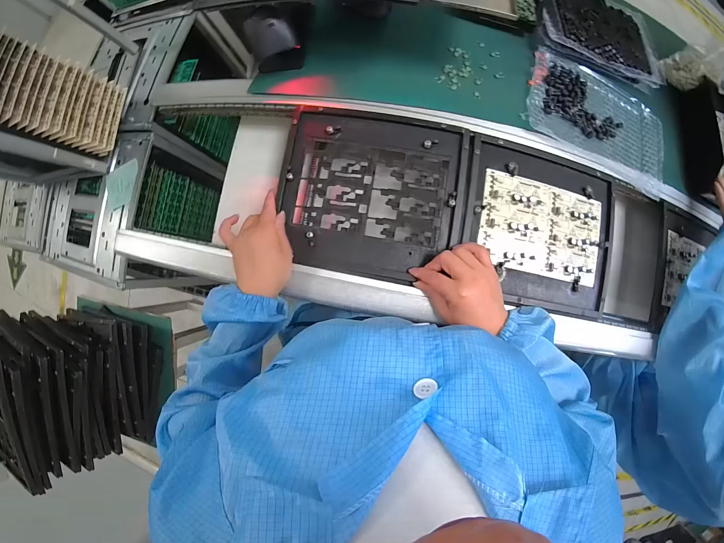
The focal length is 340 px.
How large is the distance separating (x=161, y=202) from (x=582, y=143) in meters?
0.90

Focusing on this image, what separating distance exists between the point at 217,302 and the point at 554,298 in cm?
47.2

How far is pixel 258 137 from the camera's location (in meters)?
0.58

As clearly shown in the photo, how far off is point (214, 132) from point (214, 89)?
1.181 feet

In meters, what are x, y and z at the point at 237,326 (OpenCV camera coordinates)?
(-0.159, 0.071, 0.410)

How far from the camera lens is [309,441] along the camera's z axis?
0.747 feet

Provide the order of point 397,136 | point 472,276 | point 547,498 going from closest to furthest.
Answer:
point 547,498 < point 472,276 < point 397,136

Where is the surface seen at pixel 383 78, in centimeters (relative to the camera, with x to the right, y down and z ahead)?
(3.8, -29.9, 46.5)

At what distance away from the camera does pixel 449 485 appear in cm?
19.6

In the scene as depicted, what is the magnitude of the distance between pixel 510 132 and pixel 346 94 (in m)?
0.26

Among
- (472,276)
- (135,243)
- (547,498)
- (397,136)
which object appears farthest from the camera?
(135,243)

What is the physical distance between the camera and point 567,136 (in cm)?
43.4

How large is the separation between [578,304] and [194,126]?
2.911 ft

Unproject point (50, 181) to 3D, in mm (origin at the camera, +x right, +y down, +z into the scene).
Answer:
(-790, -233, 563)

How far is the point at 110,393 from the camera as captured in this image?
0.52 m

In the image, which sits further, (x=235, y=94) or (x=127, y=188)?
(x=127, y=188)

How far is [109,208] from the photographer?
544 millimetres

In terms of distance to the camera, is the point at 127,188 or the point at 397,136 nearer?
the point at 397,136

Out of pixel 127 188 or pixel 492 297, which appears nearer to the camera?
pixel 492 297

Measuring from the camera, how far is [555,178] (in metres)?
0.45

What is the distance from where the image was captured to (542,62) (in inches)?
16.76

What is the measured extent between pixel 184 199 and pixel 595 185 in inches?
37.12

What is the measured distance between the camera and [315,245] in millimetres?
472
